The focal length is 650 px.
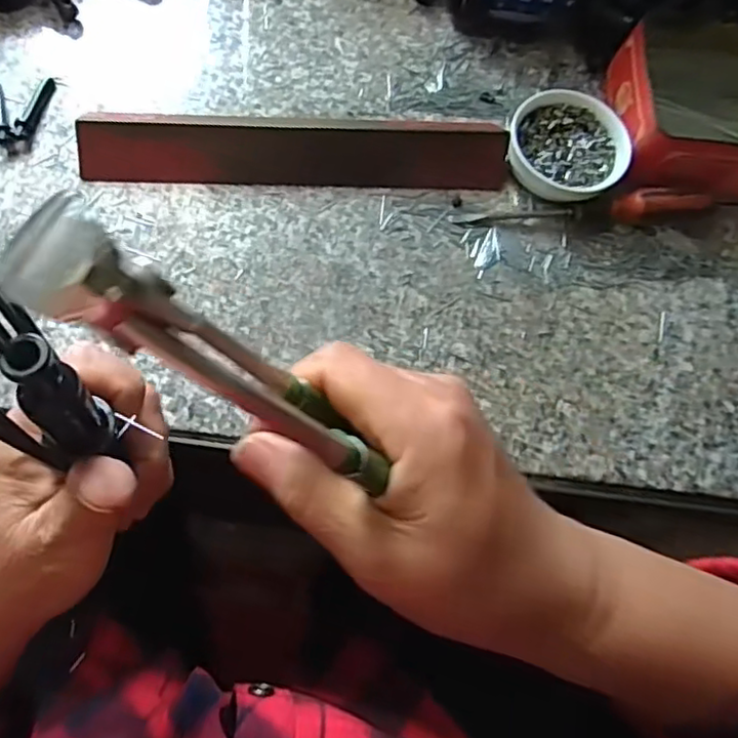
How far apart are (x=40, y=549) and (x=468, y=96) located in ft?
1.22

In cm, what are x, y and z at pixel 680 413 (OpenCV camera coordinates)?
(17.0, 2.1, 39.5)

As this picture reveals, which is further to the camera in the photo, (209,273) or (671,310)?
(671,310)

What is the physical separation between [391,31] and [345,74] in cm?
5.2

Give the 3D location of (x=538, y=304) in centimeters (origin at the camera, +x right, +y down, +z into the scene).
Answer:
(9.7, -4.1, 39.9)

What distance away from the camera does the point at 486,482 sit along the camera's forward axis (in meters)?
0.21

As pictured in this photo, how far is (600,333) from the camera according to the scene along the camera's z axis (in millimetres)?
401

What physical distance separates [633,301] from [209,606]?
365 mm

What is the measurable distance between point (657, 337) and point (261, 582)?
329 mm

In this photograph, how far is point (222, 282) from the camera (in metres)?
0.37

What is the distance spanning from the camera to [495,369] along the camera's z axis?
382mm

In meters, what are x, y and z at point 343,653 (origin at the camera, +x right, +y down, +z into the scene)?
(-0.024, 0.205, 0.505)

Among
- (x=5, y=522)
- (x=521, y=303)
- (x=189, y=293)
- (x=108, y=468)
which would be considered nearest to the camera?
(x=108, y=468)

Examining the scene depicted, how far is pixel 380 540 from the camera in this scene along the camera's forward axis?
207 millimetres

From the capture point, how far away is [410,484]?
0.661ft

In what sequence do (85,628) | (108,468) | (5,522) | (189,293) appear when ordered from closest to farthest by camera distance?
(108,468), (5,522), (189,293), (85,628)

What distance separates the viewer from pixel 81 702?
407 millimetres

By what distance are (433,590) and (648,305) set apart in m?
0.27

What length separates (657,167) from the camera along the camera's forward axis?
1.331ft

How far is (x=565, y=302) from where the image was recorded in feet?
1.32

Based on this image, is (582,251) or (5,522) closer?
(5,522)

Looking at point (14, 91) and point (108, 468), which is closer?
point (108, 468)
